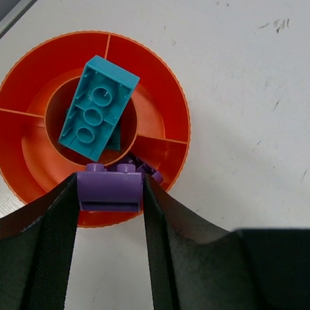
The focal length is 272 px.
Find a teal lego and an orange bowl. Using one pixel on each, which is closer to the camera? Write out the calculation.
Teal lego: pixel (97, 109), depth ~ 16.9 cm
Orange bowl: pixel (12, 133), depth ~ 22.3 cm
Comparison: 16.9 < 22.3
Closer: teal lego
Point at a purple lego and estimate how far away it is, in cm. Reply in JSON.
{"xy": [108, 190], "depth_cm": 14.1}
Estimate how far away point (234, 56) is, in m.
0.325
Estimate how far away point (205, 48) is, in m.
0.323
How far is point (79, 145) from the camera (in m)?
0.191
